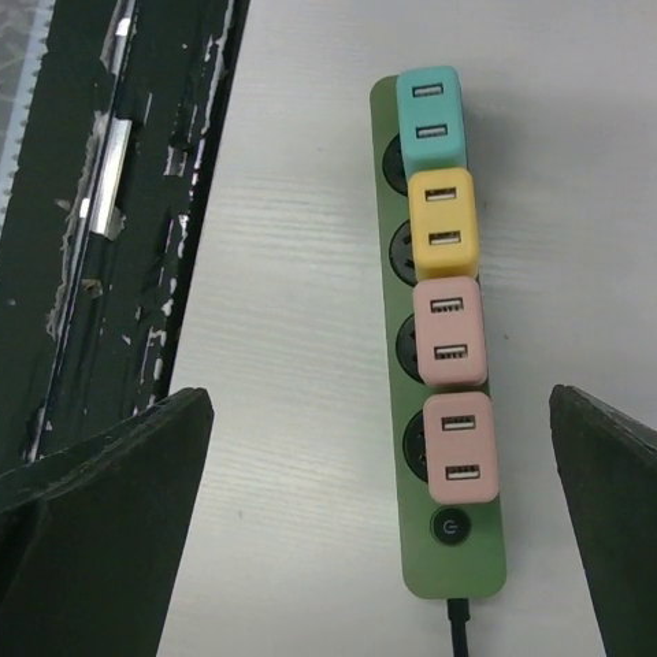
Tell me the sideways offset of the green power strip at pixel (448, 571) relative to the end effector. (Unit: cm) A rough figure will do.
Answer: right: 3
Relative to my gripper, is the yellow plug at pixel (440, 190) on the left or the right?
Answer: right
I need the approach-axis distance from the fingertips to the yellow plug at pixel (440, 190). (Unit: cm) A rough figure will do. Just the number.
Answer: 11
